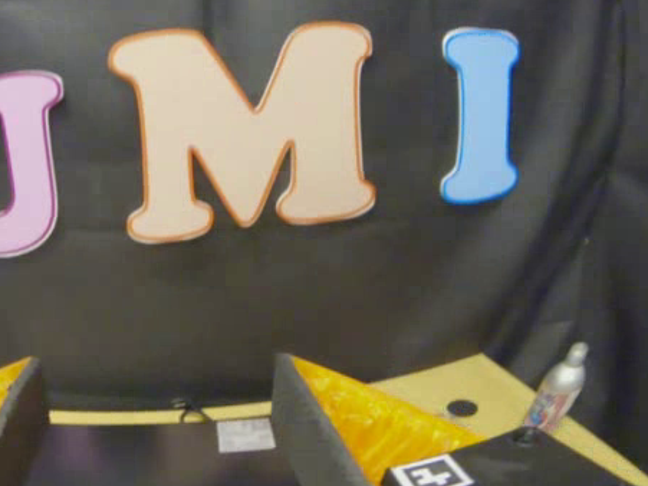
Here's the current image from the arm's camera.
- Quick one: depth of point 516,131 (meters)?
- 0.773 m.
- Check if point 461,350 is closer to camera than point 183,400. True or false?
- False.
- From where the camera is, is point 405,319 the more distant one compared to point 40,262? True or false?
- True.
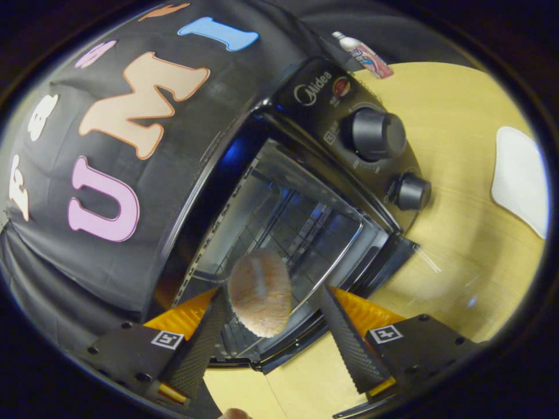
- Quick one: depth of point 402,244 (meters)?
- 0.148 m.
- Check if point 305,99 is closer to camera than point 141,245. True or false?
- True.
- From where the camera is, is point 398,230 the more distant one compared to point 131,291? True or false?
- False.
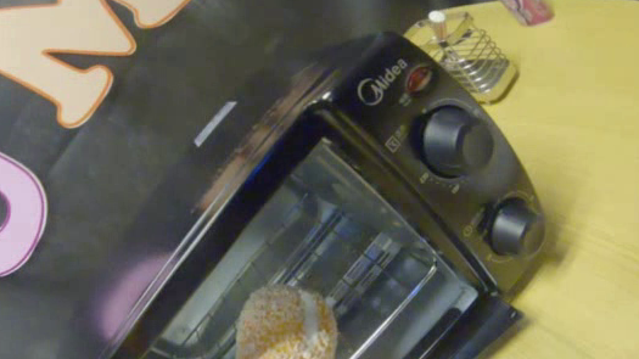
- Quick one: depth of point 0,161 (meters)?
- 0.500 m.
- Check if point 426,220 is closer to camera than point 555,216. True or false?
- True.
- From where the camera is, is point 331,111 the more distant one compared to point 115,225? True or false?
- False.
